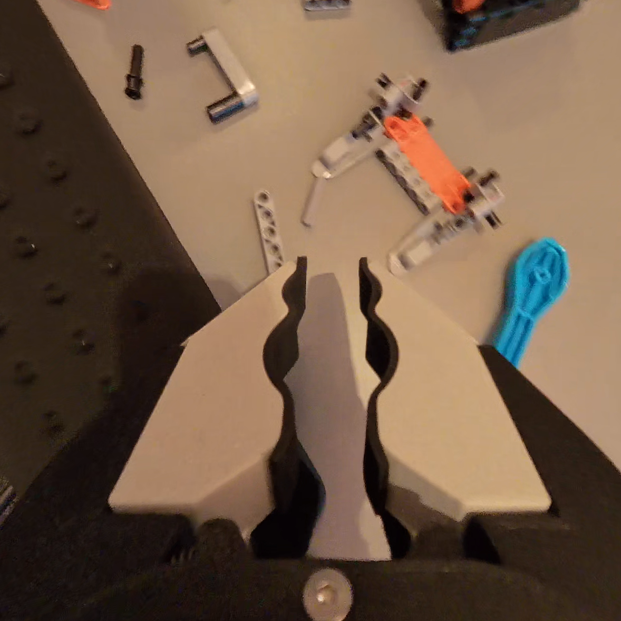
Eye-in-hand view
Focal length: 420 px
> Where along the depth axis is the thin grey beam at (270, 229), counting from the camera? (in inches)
Around 7.6 in.
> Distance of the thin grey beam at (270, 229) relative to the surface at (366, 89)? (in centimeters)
About 8.6 cm.
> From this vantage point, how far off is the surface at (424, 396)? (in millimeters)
Depth: 81 mm.
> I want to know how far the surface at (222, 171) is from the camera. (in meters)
Depth: 0.198 m.
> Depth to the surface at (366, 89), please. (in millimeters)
Somewhere near 205 mm.
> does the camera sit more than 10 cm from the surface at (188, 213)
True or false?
true
